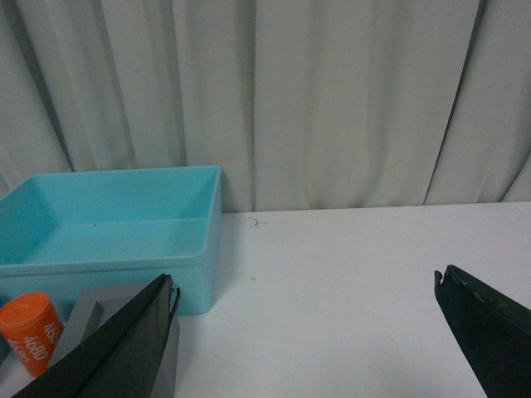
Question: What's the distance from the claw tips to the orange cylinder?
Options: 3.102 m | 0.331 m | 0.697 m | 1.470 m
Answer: 0.331 m

